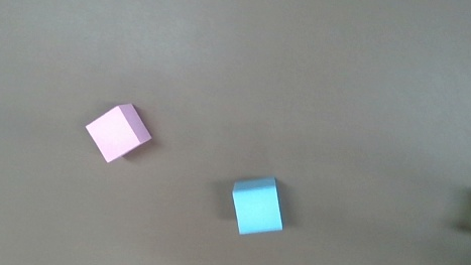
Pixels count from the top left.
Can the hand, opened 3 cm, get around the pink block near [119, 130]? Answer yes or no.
No

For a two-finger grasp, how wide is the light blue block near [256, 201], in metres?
I'd estimate 0.059 m.

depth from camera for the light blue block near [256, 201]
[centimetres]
Estimated at 53.6 cm.

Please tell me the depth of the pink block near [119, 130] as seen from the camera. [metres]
Approximately 0.560 m.

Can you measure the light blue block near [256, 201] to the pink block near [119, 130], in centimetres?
Straight line: 21.7 cm.

